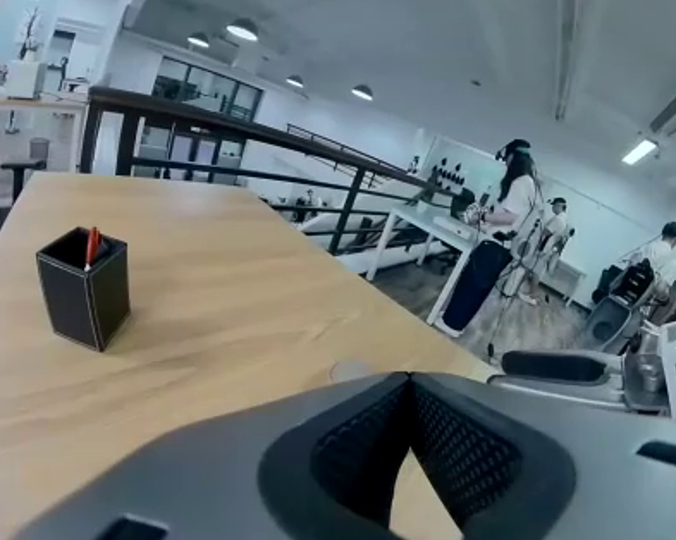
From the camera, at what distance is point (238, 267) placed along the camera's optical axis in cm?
59.9

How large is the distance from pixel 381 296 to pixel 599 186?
5.599 meters

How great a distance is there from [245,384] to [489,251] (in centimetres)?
181.6

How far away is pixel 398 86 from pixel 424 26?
1.899 metres

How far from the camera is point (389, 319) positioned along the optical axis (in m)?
0.594

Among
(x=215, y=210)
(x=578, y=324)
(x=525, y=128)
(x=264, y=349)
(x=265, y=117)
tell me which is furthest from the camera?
(x=265, y=117)

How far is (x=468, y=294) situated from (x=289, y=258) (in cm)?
160.6

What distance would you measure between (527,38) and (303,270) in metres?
4.215

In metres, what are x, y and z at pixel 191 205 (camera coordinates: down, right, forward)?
(-0.191, -0.469, 0.803)

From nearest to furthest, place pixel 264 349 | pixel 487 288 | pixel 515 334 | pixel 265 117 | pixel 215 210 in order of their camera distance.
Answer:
pixel 264 349, pixel 215 210, pixel 487 288, pixel 515 334, pixel 265 117

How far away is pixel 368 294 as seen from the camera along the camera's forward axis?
2.194 ft

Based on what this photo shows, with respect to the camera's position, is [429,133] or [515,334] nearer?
[515,334]

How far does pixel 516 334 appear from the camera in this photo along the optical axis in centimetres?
232.4

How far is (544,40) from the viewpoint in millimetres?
1880

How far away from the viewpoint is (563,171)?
11.528ft

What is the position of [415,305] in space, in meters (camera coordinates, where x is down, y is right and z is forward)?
(0.337, 0.697, 2.313)

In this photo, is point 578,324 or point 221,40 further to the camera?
point 221,40

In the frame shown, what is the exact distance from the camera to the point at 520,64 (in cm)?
264.8

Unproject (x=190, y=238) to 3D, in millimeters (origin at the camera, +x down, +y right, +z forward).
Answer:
(-71, -369, 639)

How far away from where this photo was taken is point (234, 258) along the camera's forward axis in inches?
24.69

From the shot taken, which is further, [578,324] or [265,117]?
[265,117]

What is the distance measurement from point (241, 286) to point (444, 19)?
4569 mm

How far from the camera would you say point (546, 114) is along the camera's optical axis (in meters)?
3.423
